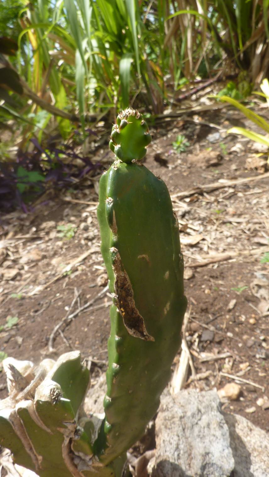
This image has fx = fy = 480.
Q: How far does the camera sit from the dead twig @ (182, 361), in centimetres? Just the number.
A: 57.0
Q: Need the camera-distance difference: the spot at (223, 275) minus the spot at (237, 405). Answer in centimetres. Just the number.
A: 14.9
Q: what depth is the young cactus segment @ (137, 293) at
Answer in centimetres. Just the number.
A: 34.8
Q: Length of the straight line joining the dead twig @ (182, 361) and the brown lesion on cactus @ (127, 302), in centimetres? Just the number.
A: 25.6
